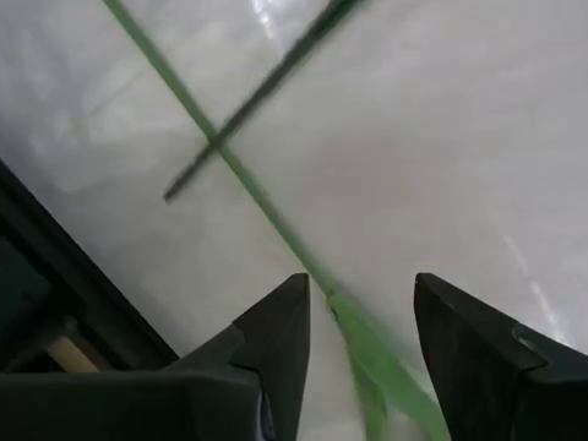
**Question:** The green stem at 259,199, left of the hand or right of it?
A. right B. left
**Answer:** B

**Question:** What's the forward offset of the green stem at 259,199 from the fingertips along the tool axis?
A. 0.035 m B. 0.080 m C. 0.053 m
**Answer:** B

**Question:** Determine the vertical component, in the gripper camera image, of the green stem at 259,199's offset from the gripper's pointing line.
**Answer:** Up: 0.004 m

